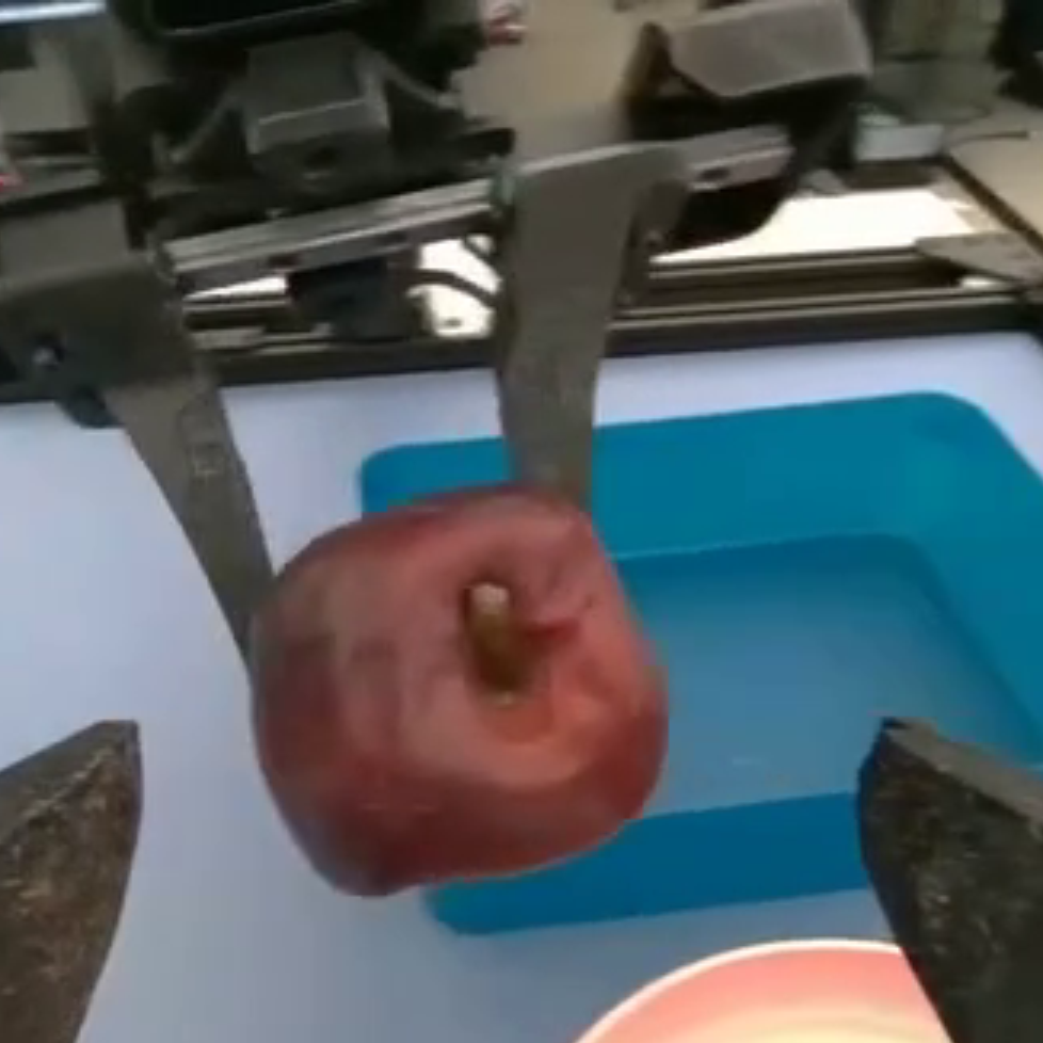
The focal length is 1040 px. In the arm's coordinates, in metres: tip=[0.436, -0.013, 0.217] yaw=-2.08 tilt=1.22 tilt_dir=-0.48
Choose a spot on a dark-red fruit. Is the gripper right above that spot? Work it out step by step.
Dark-red fruit: pixel (455, 667)
Going straight down, the gripper lands: below the image
Offset right in the image ≈ -0.003 m
Offset up in the image ≈ 0.027 m
Image right, in the arm's axes = (cos(yaw), sin(yaw)) = (cos(-2.08), sin(-2.08)) = (-0.487, -0.873)
Image up, in the arm's axes = (-sin(yaw), cos(yaw)) = (0.873, -0.487)
Move = offset right × image right + offset up × image up = -0.003 × (-0.487, -0.873) + 0.027 × (0.873, -0.487) = (0.025, -0.011) m
Target = tip + move = (0.436, -0.013) + (0.025, -0.011) = (0.461, -0.024) m
Distance to move = √(0.025² + (-0.011)²) = 0.027 m
Lined up (within 0.02 m)? 0.027 ≥ 0.02, so no
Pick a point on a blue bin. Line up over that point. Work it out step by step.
Blue bin: pixel (868, 574)
Going straight down, the gripper lands: below the image
Offset right in the image ≈ 0.173 m
Offset up in the image ≈ 0.263 m
Image right, in the arm's axes = (cos(yaw), sin(yaw)) = (cos(-2.08), sin(-2.08)) = (-0.487, -0.873)
Image up, in the arm's axes = (-sin(yaw), cos(yaw)) = (0.873, -0.487)
Move = offset right × image right + offset up × image up = 0.173 × (-0.487, -0.873) + 0.263 × (0.873, -0.487) = (0.145, -0.279) m
Target = tip + move = (0.436, -0.013) + (0.145, -0.279) = (0.581, -0.292) m
Distance to move = √(0.145² + (-0.279)²) = 0.314 m
Lined up before moving (within 0.02 m)? 0.314 ≥ 0.02, so no
